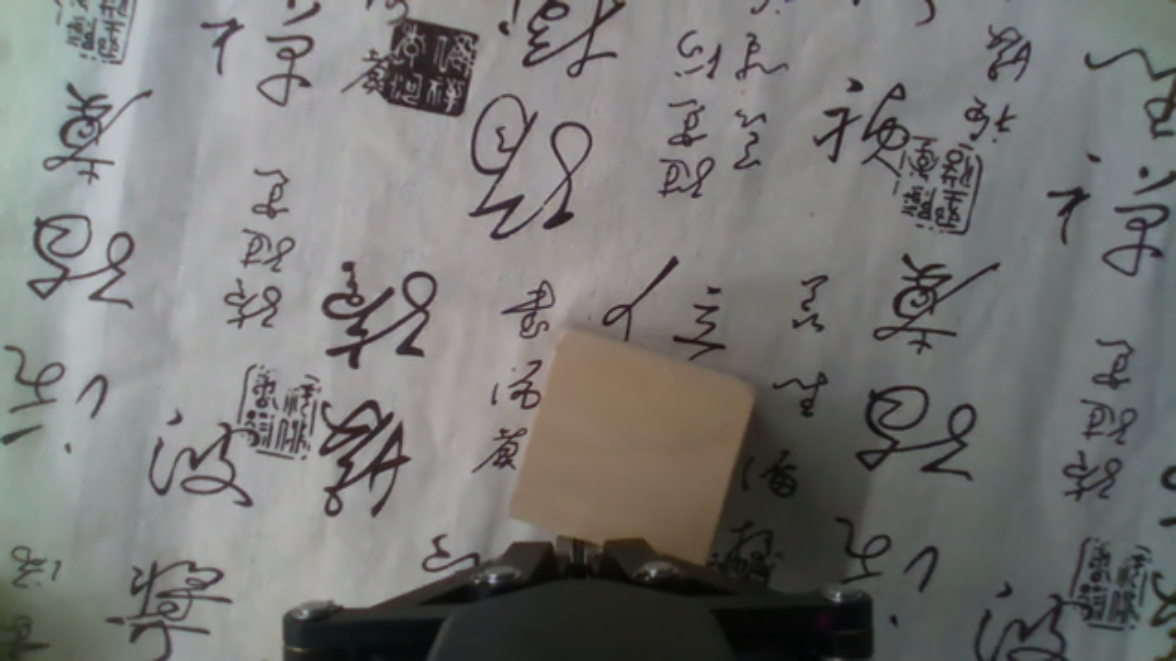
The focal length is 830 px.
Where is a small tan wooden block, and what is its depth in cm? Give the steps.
Pixel: (638, 428)
Opposite edges: (535, 422), (729, 479)
Size in pixels = sqrt((729 - 535)^2 + (479 - 422)^2) = 202 px
Real size: about 6.0 cm
Distance = focal length * real size / size in pixels = 830 * 6.0 / 202 = 24.7 cm
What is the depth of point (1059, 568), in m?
0.306
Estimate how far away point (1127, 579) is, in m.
0.306
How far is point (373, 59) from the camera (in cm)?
30.3
